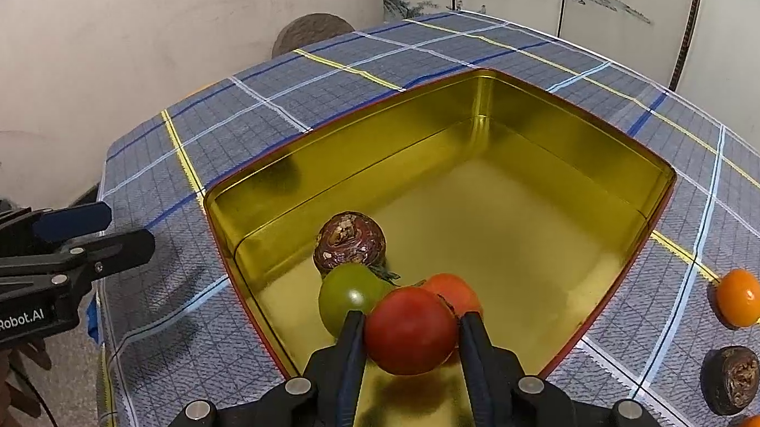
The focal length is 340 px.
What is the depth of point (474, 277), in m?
0.180
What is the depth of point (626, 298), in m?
0.165
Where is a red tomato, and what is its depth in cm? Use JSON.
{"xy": [411, 330], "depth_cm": 10.2}
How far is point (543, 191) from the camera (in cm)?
22.1
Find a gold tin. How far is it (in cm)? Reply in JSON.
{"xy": [574, 135], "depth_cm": 22.2}
